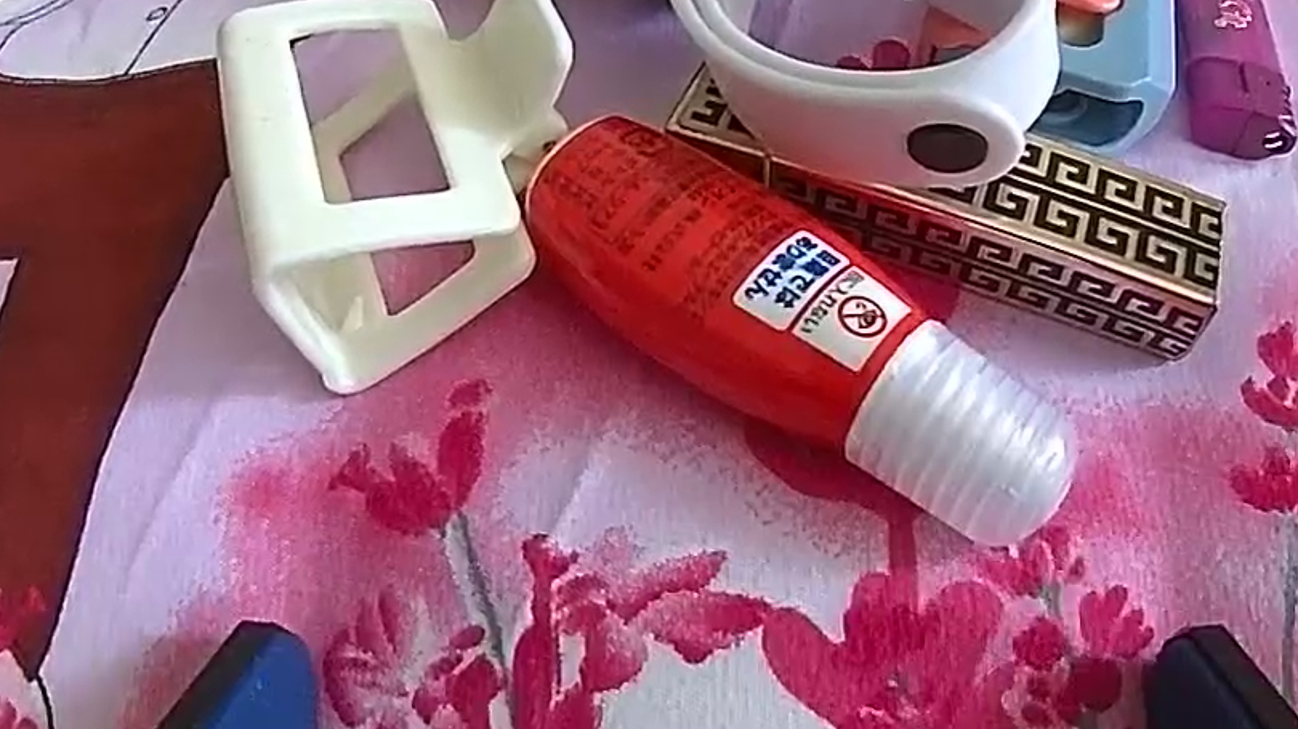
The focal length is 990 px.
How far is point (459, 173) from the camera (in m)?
0.118
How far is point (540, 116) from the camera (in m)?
0.124
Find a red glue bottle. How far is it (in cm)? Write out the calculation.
Pixel: (681, 253)
Edge pixels: (542, 165), (1061, 501)
Apparent size = √((1061 − 542)² + (501 − 165)²) = 618 px
True size ≈ 7.6 cm
Depth = focal length × true size / apparent size = 990 × 7.6 / 618 = 12.2 cm
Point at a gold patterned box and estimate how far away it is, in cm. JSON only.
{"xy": [1100, 245], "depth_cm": 12.3}
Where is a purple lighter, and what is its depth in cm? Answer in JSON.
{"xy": [1233, 87], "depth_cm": 14.9}
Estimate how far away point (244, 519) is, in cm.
11.3
